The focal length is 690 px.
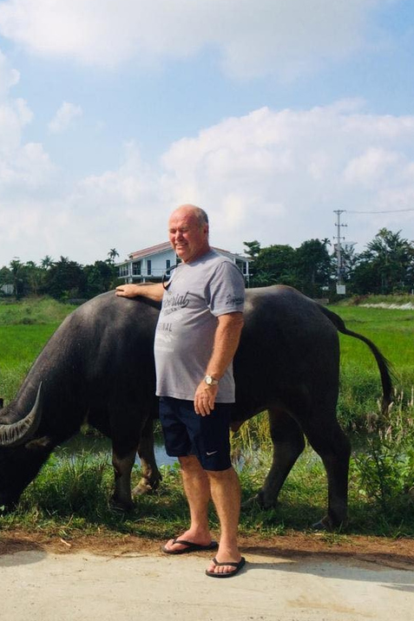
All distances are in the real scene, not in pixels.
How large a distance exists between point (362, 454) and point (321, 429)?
0.92 m

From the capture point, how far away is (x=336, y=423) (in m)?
4.62

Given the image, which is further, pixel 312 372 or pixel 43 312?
pixel 43 312

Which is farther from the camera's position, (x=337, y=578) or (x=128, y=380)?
(x=128, y=380)

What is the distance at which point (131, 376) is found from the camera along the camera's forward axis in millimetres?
4544

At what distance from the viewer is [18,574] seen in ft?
11.4

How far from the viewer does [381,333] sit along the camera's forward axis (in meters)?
24.9

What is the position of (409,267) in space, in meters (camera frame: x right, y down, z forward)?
(18.62, -3.95, 63.69)

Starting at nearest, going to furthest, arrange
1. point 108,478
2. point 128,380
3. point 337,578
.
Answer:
point 337,578 → point 128,380 → point 108,478

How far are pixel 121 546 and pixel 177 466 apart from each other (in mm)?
2029

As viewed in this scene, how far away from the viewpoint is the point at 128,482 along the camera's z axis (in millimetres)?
4667

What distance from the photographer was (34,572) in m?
3.52

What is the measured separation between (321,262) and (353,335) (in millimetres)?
56696

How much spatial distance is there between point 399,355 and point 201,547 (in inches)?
561

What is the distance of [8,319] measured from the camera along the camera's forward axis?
35.5m

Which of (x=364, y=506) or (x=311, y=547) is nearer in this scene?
(x=311, y=547)

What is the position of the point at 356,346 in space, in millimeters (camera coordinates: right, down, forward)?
(4432, 1070, 20514)

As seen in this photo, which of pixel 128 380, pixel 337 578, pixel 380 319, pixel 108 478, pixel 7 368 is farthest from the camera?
pixel 380 319

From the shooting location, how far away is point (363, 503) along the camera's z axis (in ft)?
16.2

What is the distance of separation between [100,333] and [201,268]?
1298mm

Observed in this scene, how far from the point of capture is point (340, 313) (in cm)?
3827

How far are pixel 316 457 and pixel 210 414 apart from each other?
428cm

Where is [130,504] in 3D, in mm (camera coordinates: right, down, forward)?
(-520, 1322, 4700)
